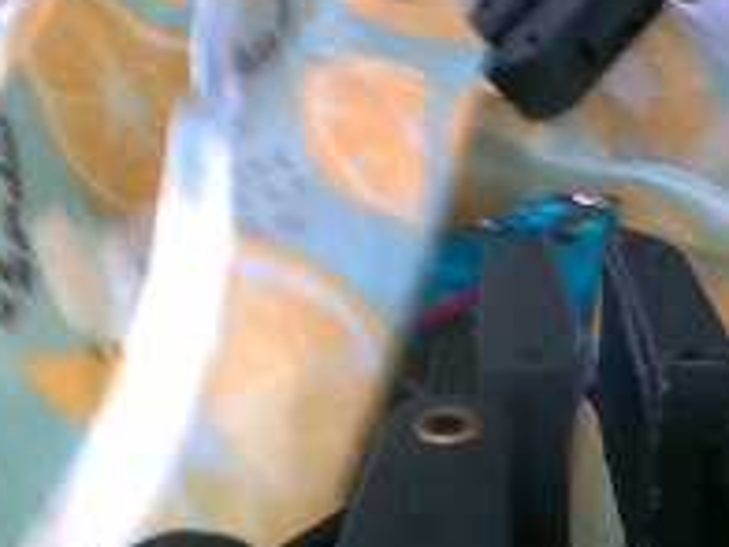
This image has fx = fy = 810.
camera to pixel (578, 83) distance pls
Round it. 18 centimetres
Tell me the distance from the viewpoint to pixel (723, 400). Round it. 7 centimetres
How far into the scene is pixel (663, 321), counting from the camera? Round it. 8 centimetres
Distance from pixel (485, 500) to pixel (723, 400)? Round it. 3 centimetres
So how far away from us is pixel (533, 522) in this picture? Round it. 8 centimetres
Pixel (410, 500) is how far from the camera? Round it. 6 centimetres
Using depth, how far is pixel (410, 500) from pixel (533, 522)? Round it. 2 centimetres
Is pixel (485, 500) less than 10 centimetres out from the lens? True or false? True
